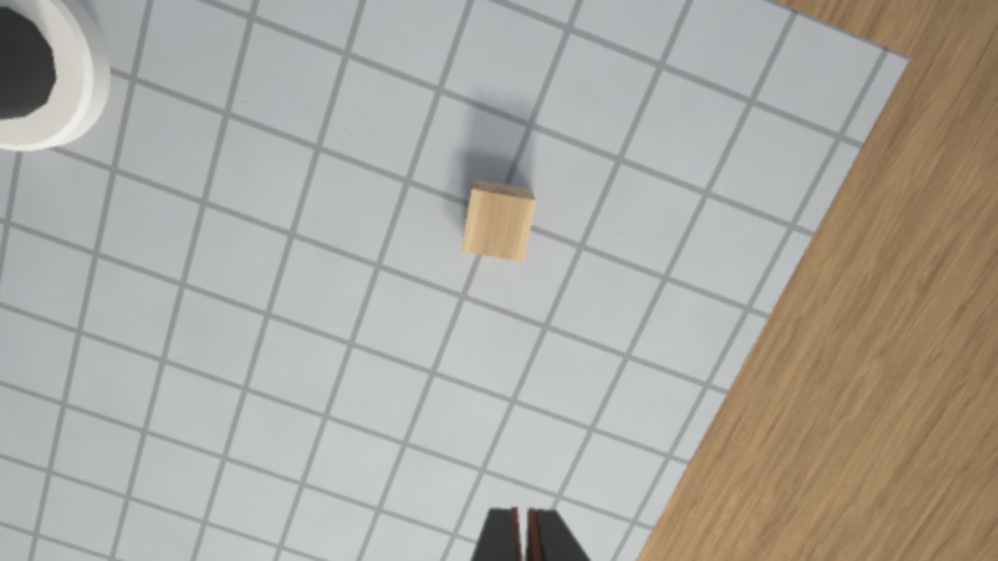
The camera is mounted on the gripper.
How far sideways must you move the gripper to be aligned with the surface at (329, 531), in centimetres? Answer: 10.3cm left.
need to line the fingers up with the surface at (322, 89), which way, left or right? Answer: Left.
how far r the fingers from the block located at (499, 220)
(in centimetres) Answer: ~24.3cm.
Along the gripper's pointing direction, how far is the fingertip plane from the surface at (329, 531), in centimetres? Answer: ~27.3cm.
